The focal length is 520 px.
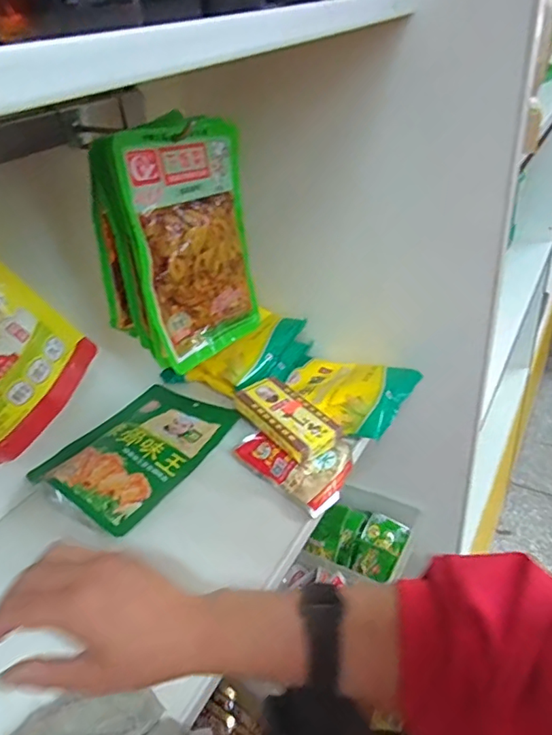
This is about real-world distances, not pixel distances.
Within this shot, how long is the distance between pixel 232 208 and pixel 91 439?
1.084ft

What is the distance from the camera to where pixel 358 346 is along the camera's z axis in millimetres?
703

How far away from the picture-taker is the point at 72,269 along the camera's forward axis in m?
0.595

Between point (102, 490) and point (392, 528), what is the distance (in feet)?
1.543

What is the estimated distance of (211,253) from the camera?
0.474m

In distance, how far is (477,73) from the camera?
46.6cm

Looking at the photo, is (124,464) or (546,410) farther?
(546,410)

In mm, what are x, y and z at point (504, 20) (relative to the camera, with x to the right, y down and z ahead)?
(191, -291, 435)

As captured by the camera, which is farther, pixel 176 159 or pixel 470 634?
pixel 176 159

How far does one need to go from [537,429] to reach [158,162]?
2061mm

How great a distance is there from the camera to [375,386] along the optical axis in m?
0.609

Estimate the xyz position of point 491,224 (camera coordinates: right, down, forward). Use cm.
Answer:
(22.3, -14.8, 53.6)

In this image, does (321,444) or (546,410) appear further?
(546,410)

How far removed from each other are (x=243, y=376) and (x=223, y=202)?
0.234 m

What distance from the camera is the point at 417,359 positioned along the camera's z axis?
0.674m

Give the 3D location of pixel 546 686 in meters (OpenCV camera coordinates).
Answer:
(0.132, 0.156, 0.255)

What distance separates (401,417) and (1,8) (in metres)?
0.627

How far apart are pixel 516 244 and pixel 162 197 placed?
44.22 inches

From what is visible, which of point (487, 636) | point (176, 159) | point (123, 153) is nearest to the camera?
point (487, 636)

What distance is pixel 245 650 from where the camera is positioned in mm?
317

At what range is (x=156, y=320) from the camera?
445 millimetres

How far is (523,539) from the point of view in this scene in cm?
167.3

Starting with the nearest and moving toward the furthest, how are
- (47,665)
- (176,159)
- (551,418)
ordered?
(47,665), (176,159), (551,418)
